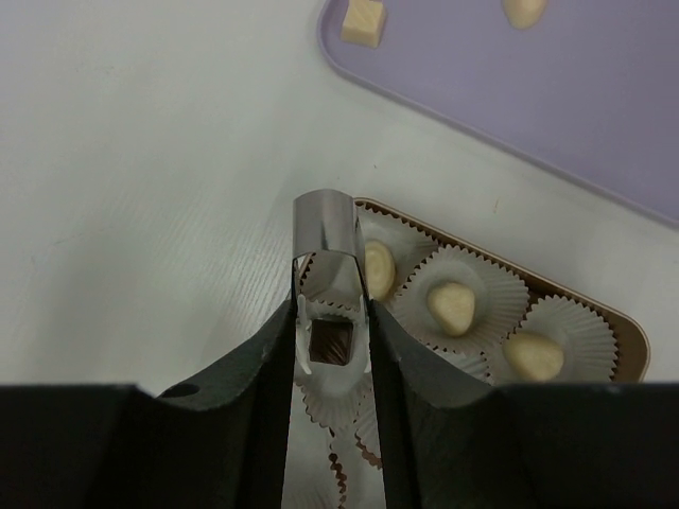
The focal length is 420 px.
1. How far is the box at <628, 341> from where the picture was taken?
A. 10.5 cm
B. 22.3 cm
B
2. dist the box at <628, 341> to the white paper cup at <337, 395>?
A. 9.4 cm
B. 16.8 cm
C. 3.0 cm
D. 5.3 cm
B
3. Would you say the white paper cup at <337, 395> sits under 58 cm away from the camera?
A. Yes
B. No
A
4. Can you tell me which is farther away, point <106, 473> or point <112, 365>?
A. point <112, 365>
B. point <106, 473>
A
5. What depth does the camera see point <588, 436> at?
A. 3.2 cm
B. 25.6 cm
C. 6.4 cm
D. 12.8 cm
A
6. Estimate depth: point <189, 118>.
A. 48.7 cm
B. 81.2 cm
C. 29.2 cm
C
